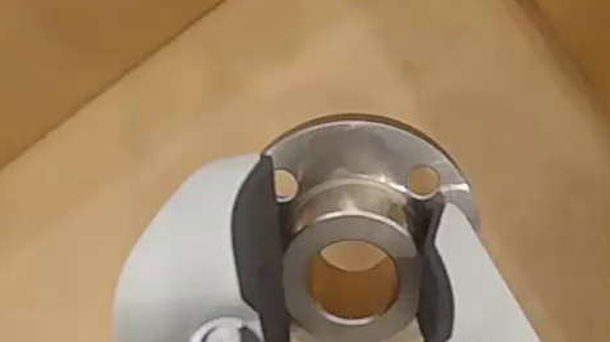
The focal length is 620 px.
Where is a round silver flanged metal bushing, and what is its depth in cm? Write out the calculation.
Position in the image: (364, 184)
Endpoints: (363, 115), (390, 340)
Apparent size = √((390 - 363)² + (340 - 115)²) = 227 px
True size ≈ 4.8 cm
Depth = focal length × true size / apparent size = 620 × 4.8 / 227 = 13.1 cm
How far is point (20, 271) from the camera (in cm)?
20.1
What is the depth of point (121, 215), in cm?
19.5
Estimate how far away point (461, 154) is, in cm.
17.8
